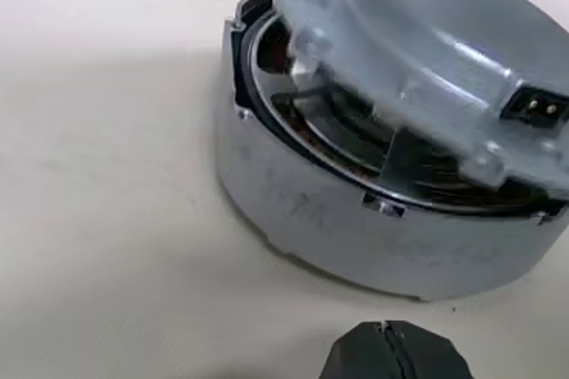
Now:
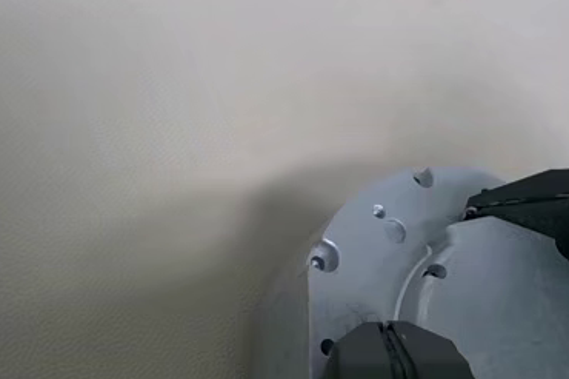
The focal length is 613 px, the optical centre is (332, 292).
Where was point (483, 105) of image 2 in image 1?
out of view
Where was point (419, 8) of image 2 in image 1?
out of view
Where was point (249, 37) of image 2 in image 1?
out of view
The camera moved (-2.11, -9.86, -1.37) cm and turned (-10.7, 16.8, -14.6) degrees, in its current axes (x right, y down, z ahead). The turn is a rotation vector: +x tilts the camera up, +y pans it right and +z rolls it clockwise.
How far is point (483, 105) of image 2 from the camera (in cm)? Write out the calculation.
Same point in image 1: out of view, so can't triangulate
Depth by eye ≈ 19.6 cm
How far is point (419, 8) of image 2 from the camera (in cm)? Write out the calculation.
Same point in image 1: out of view, so can't triangulate
Depth by eye ≈ 19.6 cm
